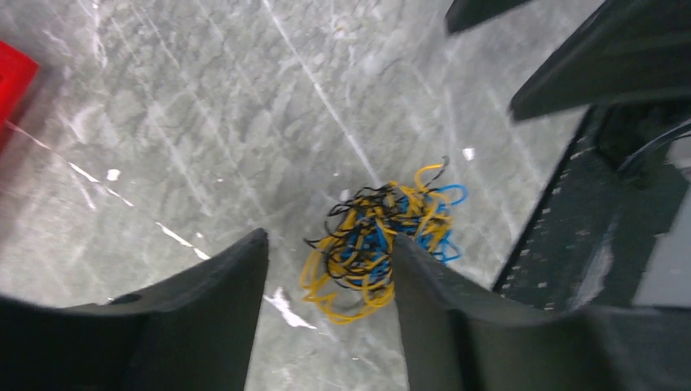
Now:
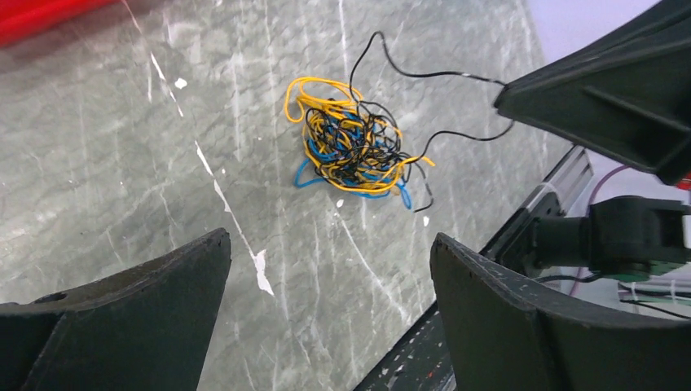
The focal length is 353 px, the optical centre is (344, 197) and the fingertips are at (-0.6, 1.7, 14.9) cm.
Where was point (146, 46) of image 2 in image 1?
[61, 160]
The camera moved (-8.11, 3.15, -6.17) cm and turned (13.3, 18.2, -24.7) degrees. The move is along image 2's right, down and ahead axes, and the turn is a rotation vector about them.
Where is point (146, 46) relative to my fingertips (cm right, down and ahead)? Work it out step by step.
In image 1: (61, 160)
Lens distortion: small
Corrected for the turn = (61, 160) rotated by (-13.3, -18.2, 24.7) degrees = (-124, 59)
Shift in x = -124 - 146 = -270 px
Pixels from centre = -124 - 344 = -468 px
Depth = (focal length * move right - pixels from centre * move ahead) / shift = (353 * (-8.11) - (-468) * (-6.17)) / (-270) = (-2862.83 - 2887.56) / (-270) = -5750.39 / (-270) = 21.3 cm
Right of the camera: about -12.1 cm
Down from the camera: about -9.2 cm
Offset = (right, down, depth) - fingertips = (-12.1, -9.2, 21.3) - (-0.6, 1.7, 14.9) = (-11.5, -10.9, 6.4) cm
Would closing now pinch that exact spot? no
